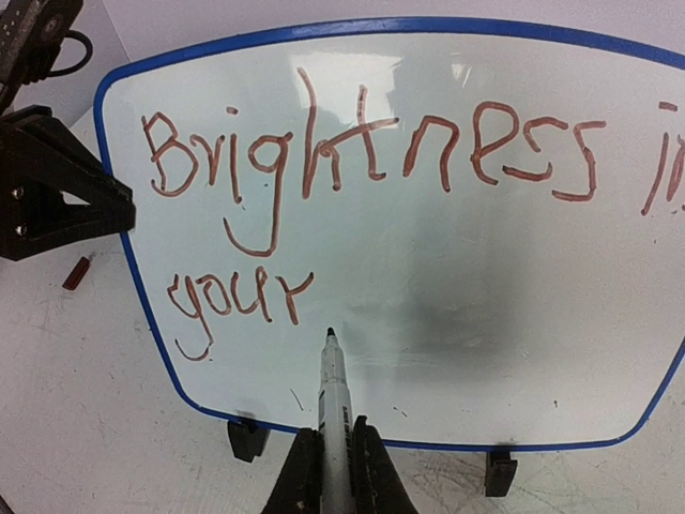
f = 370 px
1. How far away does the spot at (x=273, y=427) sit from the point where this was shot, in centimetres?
Estimated at 21.5 centimetres.
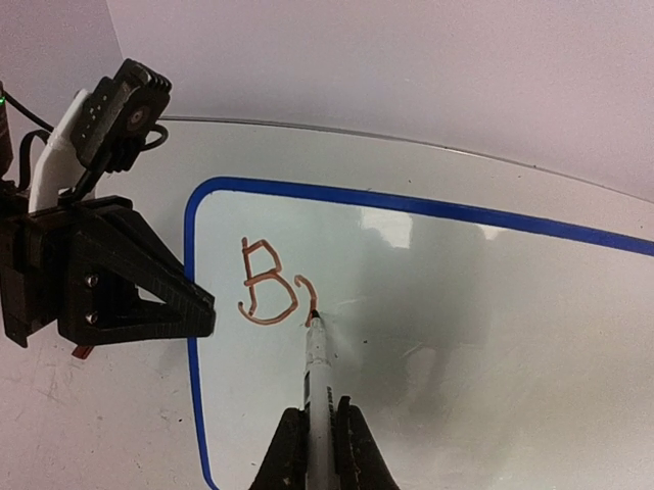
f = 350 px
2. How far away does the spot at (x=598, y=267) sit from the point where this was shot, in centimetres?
Estimated at 11.0 centimetres.
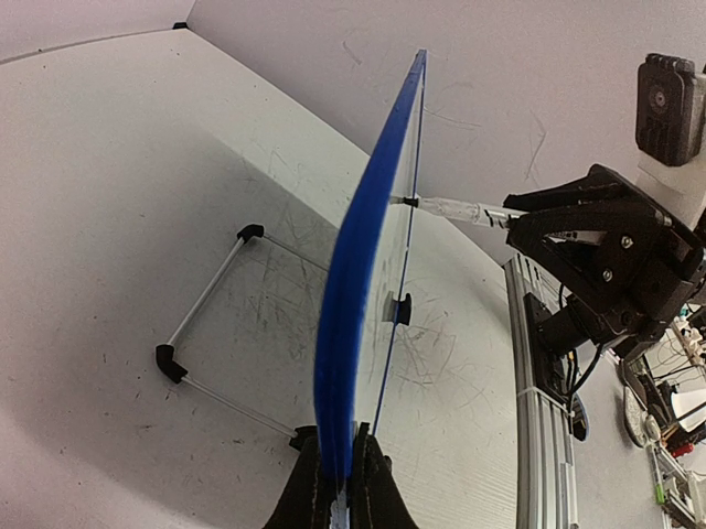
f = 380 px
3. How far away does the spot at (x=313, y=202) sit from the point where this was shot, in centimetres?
Estimated at 41.1 centimetres.
